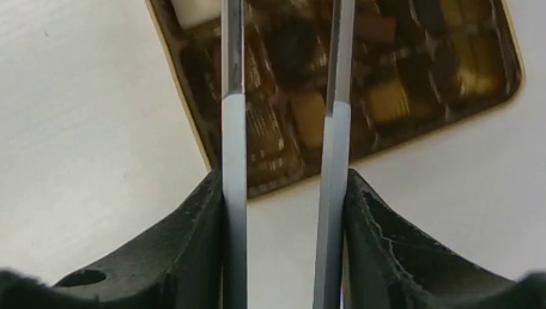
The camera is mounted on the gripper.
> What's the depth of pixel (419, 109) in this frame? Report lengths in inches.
11.2
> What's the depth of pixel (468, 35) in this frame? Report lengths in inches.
11.2
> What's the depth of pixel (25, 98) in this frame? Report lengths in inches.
11.9
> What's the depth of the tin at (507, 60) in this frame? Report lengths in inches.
11.0
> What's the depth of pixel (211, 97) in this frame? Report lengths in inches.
11.0
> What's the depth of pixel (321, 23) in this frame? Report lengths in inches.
11.1
